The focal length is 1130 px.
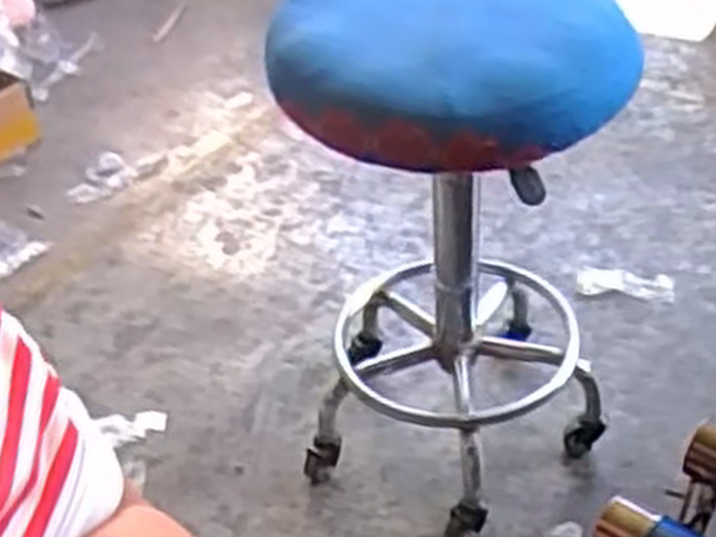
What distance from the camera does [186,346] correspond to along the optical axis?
1.593 metres

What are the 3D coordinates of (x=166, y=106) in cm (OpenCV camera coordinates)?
(-34.8, -29.4, 216.4)

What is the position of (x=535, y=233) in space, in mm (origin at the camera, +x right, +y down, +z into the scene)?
(275, -52, 1730)

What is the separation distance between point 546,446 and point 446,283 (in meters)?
0.238

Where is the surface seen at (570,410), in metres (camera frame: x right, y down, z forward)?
(0.268, 0.179, 1.388)

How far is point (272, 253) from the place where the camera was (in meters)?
1.739

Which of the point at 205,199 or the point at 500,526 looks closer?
the point at 500,526

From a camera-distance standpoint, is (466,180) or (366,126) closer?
(366,126)

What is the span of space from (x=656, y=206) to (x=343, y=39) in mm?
885

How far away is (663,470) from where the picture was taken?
131.5 centimetres

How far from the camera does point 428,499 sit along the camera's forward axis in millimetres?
1325

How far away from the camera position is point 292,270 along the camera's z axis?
169.9 centimetres

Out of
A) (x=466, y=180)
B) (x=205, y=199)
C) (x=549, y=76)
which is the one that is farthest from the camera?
(x=205, y=199)

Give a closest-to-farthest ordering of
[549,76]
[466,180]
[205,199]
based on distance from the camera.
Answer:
[549,76] < [466,180] < [205,199]

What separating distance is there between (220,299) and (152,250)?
0.605 ft

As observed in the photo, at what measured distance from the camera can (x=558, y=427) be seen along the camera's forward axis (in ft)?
4.551

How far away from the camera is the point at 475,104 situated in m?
0.966

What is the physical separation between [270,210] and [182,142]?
0.949 ft

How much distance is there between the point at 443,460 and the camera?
136.4 cm

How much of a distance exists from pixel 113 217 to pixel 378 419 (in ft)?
2.248

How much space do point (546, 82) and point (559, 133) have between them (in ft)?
0.144

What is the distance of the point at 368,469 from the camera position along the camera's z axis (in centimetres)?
137.2
